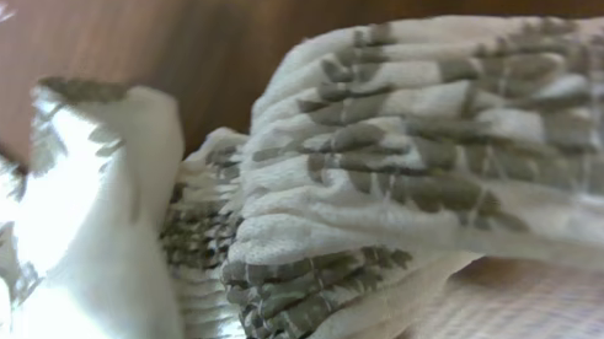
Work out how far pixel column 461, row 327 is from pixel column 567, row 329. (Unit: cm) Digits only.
2.5
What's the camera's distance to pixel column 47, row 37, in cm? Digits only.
17.7
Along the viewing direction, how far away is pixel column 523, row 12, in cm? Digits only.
9.7
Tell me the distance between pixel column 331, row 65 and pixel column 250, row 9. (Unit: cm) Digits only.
6.4
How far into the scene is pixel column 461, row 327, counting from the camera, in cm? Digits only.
10.9
